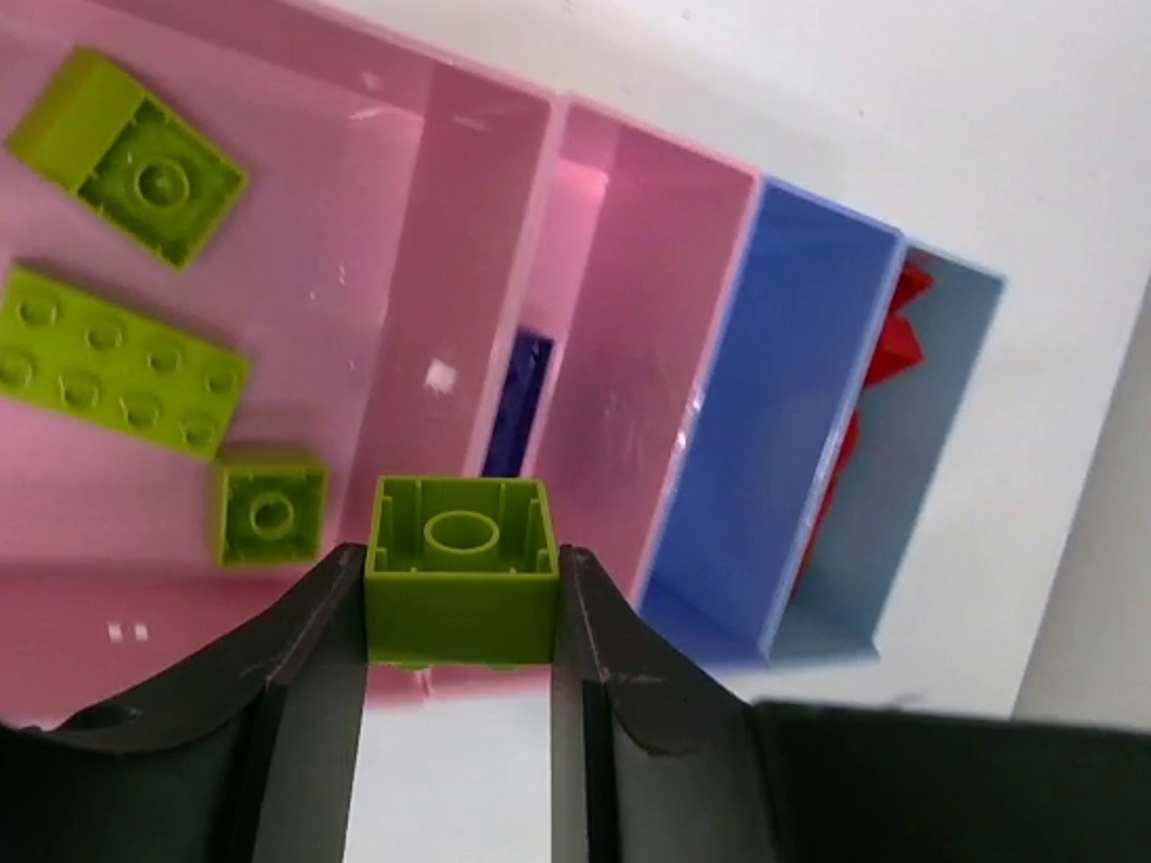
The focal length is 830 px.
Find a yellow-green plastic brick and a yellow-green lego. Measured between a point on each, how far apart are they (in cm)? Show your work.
Yellow-green plastic brick: pixel (72, 352), depth: about 20.9 cm
Yellow-green lego: pixel (267, 503), depth: about 25.0 cm
Offset across the image: about 5.6 cm
Depth offset = 25.0 - 20.9 = 4.1 cm
Distance = sqrt(offset across the image^2 + depth offset^2) = sqrt(5.6^2 + 4.1^2) = 6.9 cm
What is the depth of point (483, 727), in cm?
35.4
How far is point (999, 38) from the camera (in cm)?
38.1
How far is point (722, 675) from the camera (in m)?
0.31
